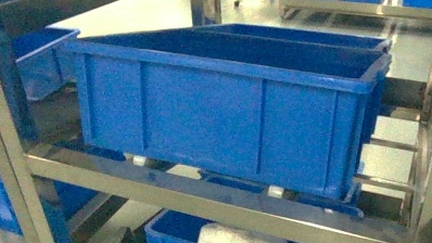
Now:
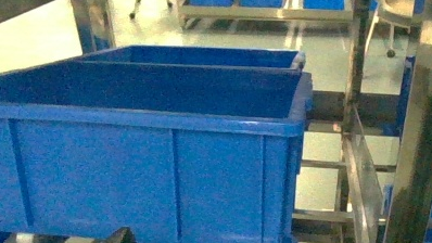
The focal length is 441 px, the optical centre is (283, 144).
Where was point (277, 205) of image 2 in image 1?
[342, 153]
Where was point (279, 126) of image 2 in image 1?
[351, 84]
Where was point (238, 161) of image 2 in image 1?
[313, 111]
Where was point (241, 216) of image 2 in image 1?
[311, 160]
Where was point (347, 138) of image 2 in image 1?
[424, 126]
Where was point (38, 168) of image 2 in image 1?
[156, 103]
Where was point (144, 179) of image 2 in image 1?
[236, 120]
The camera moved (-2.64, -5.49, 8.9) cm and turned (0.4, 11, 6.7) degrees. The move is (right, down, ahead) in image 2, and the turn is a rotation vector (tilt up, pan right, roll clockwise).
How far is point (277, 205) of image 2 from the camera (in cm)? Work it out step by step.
Same point in image 1: (342, 153)
Lens distortion: small
Without the rotation = (342, 153) rotated by (-0.4, -11, -6.7) degrees = (258, 154)
Shift in y = 154 - 205 = -51 px
Pixels from centre = 154 - 144 = 10 px
Depth = (focal length * move down - pixels from centre * move ahead) / shift = (441 * (-5.49) - 10 * 8.9) / (-51) = (-2421.09 - 89) / (-51) = -2510.09 / (-51) = 49.2 cm
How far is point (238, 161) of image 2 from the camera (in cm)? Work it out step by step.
Same point in image 1: (313, 111)
Lens distortion: small
Without the rotation = (313, 111) rotated by (-0.4, -11, -6.7) degrees = (224, 116)
Shift in y = 116 - 161 = -45 px
Pixels from centre = 116 - 144 = -28 px
Depth = (focal length * move down - pixels from centre * move ahead) / shift = (441 * (-5.49) - (-28) * 8.9) / (-45) = (-2421.09 - (-249.2)) / (-45) = -2171.89 / (-45) = 48.3 cm
